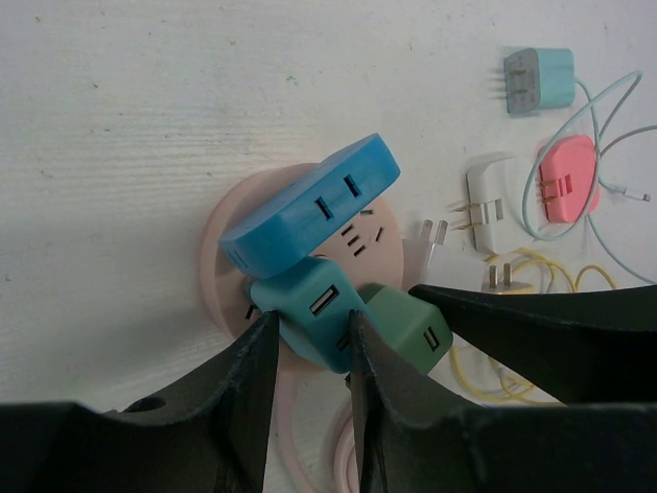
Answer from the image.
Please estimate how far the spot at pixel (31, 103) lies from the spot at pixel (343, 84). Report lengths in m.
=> 0.143m
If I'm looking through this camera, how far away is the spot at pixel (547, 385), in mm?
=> 156mm
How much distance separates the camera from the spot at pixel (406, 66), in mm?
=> 244mm
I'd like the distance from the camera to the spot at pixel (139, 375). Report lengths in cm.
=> 18.4cm
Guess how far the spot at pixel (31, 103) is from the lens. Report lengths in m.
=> 0.156m
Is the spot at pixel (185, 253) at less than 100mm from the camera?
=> no
